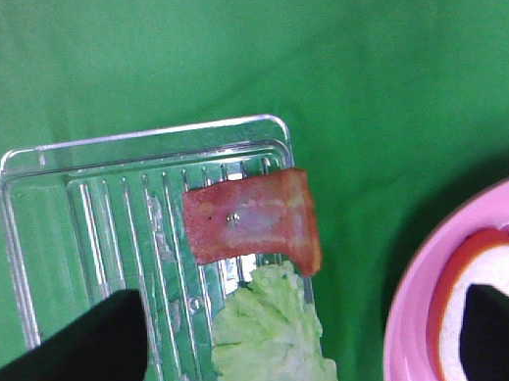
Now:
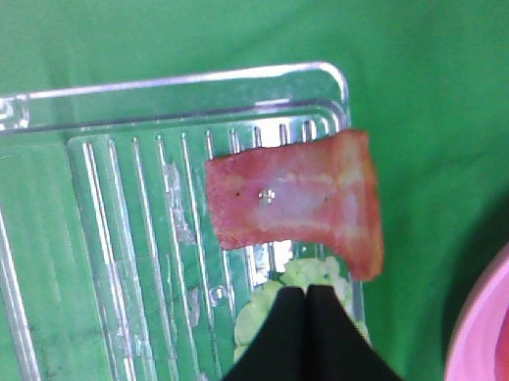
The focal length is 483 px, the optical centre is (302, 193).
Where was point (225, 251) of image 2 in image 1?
[200, 266]
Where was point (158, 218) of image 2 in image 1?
[143, 242]
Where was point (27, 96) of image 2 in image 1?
[34, 149]
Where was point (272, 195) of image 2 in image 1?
[237, 218]
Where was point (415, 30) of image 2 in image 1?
[340, 87]
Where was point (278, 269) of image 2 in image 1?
[245, 279]
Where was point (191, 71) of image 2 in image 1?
[169, 123]
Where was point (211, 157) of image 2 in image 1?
[187, 190]
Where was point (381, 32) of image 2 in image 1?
[315, 89]
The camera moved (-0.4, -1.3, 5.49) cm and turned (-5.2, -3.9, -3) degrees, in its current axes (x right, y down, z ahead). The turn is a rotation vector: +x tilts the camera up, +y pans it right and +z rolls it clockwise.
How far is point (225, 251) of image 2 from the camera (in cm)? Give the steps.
In image 1: (200, 266)
Lens distortion: small
With the camera's turn undone = (200, 266) rotated by (5.2, 3.9, 3) degrees = (232, 217)
Parallax in y = 217 − 251 = -34 px
Pixels from centre = 217 − 193 = 24 px
Depth = (focal length × move down − pixels from centre × move ahead) / parallax = (483 × (-1.3) − 24 × 5.49) / (-34) = (-627.9 − 131.76) / (-34) = -759.66 / (-34) = 22.3 cm
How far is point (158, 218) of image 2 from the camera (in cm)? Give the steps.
In image 1: (143, 242)
Lens distortion: small
With the camera's turn undone = (143, 242) rotated by (5.2, 3.9, 3) degrees = (178, 190)
Parallax in y = 190 − 218 = -28 px
Pixels from centre = 190 − 193 = -3 px
Depth = (focal length × move down − pixels from centre × move ahead) / parallax = (483 × (-1.3) − (-3) × 5.49) / (-28) = (-627.9 − (-16.47)) / (-28) = -611.43 / (-28) = 21.8 cm
